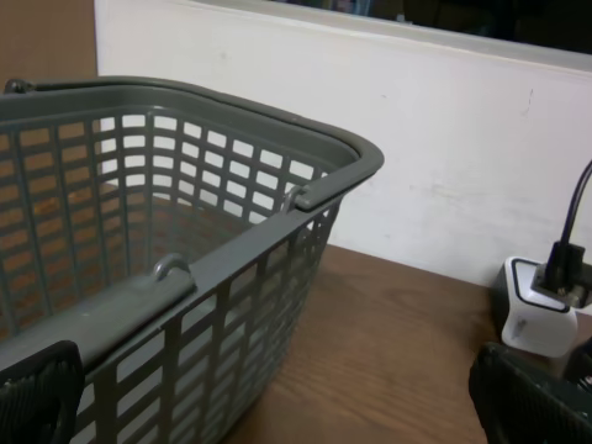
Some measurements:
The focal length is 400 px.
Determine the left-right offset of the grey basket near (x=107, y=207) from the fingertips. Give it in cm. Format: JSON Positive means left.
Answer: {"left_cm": 19.6}
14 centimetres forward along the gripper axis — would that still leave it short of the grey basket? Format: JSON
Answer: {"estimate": true}
